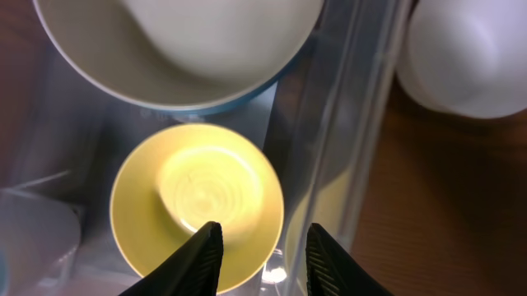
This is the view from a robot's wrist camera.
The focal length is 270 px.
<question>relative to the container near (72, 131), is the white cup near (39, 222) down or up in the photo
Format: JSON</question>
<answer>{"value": "down"}</answer>
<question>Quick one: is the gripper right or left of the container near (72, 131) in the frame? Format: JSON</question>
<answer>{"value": "right"}</answer>
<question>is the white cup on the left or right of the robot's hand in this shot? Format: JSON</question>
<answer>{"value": "left"}</answer>
